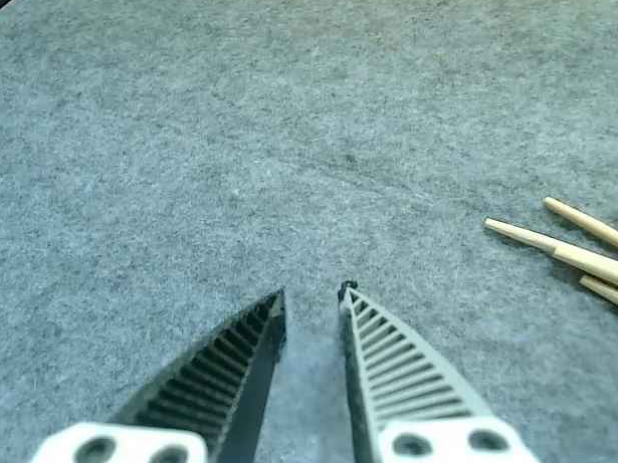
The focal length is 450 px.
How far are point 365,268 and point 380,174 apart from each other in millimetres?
53

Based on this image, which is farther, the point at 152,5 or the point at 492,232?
the point at 152,5

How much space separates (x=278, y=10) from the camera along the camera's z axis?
31.8 cm

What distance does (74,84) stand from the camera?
0.315 m

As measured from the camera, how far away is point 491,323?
0.177m

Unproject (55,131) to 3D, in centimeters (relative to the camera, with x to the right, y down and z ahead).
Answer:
(-16.3, -6.5, 29.1)

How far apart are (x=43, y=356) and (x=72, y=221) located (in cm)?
7.5

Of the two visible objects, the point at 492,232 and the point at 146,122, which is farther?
the point at 146,122

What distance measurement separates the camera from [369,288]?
19.4 centimetres

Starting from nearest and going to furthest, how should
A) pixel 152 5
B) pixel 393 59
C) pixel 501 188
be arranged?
pixel 501 188, pixel 393 59, pixel 152 5

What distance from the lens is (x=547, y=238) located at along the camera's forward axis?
0.605 feet

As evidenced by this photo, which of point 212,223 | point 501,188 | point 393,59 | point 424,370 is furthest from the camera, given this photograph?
point 393,59

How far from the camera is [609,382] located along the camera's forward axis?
15.9 cm

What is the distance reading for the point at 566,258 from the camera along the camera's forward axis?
0.179 metres

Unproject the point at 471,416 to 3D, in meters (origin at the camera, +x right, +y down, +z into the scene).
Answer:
(0.030, 0.034, 0.085)

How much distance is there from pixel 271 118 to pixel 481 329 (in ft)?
0.527

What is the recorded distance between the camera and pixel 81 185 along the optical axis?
0.261 meters

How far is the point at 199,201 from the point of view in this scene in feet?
0.783

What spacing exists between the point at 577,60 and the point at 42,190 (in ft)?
1.001

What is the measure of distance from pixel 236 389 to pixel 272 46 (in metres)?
0.253

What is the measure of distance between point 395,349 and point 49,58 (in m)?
0.352

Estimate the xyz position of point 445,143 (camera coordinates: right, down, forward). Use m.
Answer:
(0.068, -0.044, 0.228)
